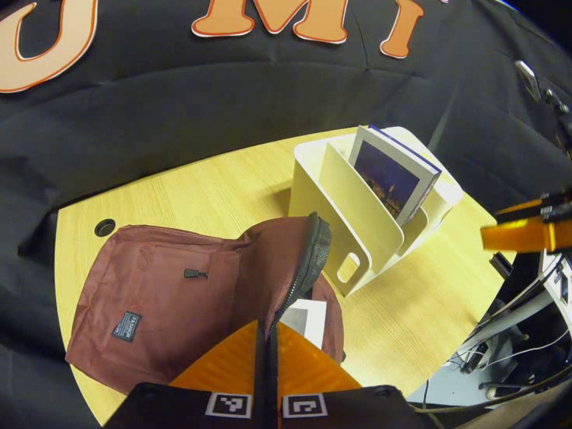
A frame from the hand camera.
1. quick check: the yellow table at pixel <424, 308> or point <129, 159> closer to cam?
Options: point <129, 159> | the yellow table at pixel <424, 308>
the yellow table at pixel <424, 308>
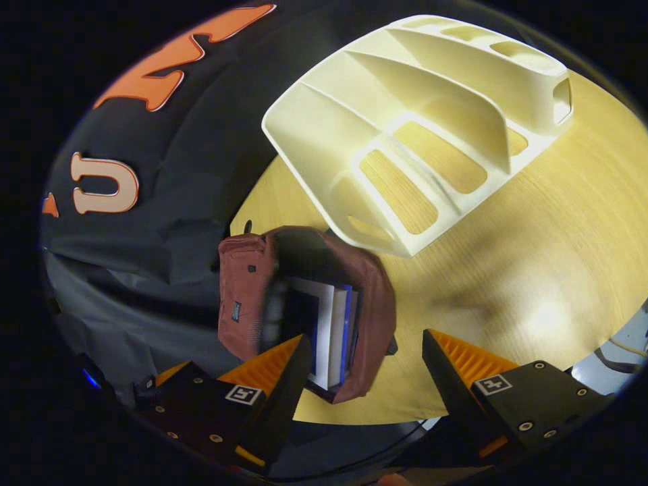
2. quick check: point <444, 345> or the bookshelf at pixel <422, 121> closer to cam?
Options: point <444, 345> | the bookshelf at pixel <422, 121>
point <444, 345>
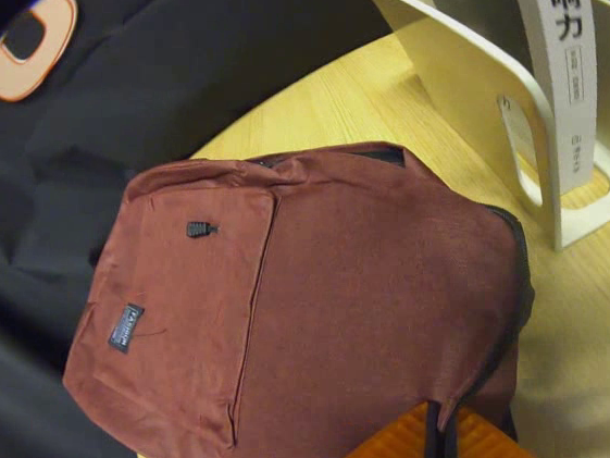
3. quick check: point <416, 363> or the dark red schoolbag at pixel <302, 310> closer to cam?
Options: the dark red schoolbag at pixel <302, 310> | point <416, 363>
point <416, 363>
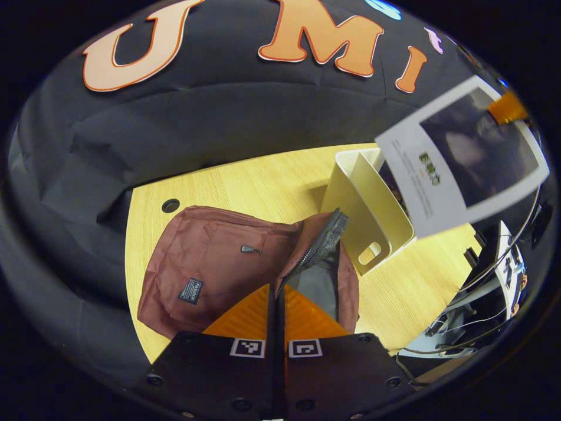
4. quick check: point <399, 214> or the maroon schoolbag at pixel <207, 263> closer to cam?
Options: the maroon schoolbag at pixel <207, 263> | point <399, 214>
the maroon schoolbag at pixel <207, 263>
